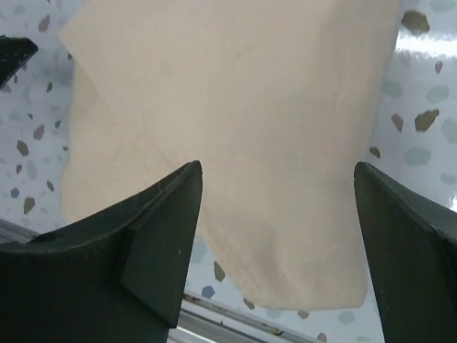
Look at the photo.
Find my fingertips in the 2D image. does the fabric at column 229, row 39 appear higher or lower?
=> The fabric at column 229, row 39 is higher in the 2D image.
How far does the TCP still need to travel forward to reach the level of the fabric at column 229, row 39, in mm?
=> Around 130 millimeters forward.
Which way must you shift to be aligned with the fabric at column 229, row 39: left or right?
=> Looks like left.
